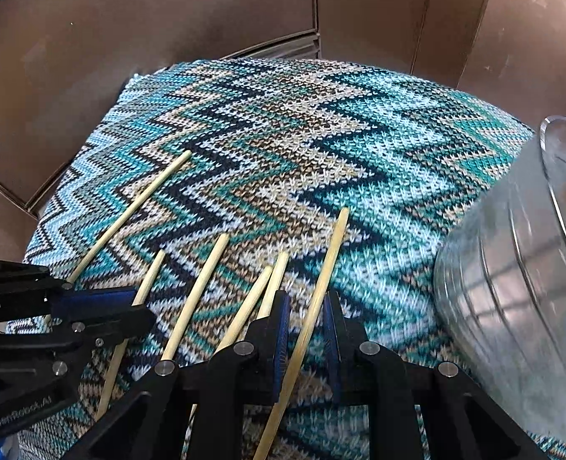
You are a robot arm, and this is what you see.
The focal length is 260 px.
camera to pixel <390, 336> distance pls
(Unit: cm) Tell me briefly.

11.0 cm or so.

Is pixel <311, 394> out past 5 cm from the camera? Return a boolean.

True

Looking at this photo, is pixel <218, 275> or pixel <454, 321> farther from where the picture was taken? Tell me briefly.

Looks like pixel <218, 275>.

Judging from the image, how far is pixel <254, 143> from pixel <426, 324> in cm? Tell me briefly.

The distance is about 15.1 cm.

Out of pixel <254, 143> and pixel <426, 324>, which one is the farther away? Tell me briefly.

The more distant is pixel <254, 143>.

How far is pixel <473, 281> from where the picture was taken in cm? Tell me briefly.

Roughly 7.7 cm.

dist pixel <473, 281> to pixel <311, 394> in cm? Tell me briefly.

~8.8 cm

